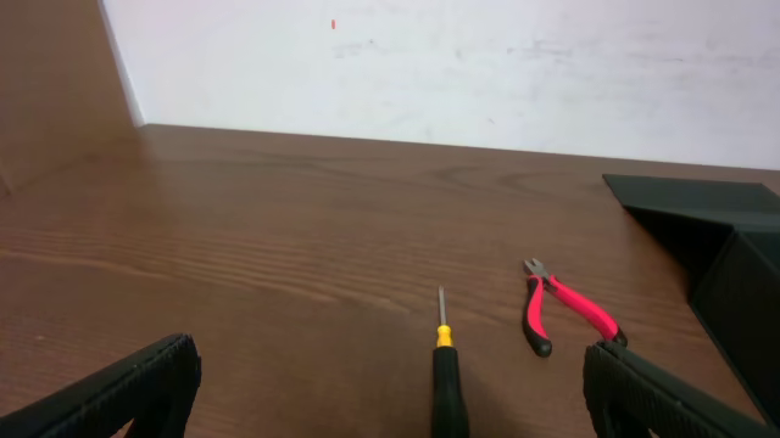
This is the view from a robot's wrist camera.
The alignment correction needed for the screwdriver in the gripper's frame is 36 mm to the right and 144 mm down.
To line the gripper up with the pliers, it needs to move 134 mm to the right.
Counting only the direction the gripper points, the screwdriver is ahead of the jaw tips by 92 mm.
